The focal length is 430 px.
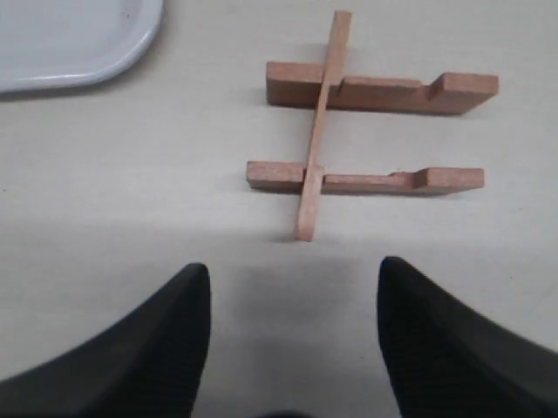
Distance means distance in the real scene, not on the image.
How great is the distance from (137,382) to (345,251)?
0.103m

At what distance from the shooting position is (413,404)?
0.310ft

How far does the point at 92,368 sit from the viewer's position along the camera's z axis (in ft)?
0.216

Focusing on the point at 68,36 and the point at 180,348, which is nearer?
the point at 180,348

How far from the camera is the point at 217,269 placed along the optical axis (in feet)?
0.513

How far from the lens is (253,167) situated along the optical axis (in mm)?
137

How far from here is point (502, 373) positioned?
0.203ft

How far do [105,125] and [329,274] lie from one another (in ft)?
0.329

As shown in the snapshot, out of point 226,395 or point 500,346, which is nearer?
point 500,346

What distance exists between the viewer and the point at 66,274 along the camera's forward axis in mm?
156

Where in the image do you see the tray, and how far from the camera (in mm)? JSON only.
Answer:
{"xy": [71, 36], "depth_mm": 165}

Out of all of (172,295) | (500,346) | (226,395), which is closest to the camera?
(500,346)

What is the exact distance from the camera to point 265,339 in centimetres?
15.4

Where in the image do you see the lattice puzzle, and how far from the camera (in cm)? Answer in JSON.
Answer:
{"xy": [314, 174], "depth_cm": 13.7}

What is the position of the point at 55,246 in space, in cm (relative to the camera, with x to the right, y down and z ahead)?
(-8.0, 2.0, 15.7)

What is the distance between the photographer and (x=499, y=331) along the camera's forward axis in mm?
78

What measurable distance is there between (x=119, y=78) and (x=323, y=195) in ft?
0.293

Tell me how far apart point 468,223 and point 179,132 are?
0.371 ft

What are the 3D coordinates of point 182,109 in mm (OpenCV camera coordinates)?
(-36, -31, 164)
